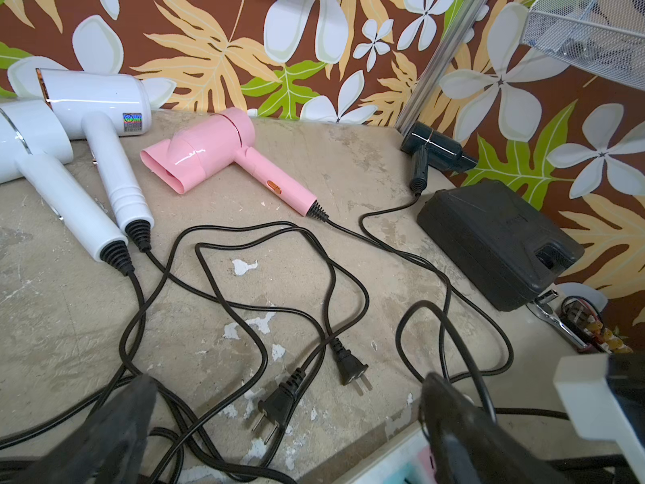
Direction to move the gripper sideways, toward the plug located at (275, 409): left.
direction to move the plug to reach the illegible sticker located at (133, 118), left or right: left
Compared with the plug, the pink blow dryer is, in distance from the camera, farther.
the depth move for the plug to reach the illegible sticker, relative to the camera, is farther
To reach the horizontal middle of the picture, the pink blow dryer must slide right.
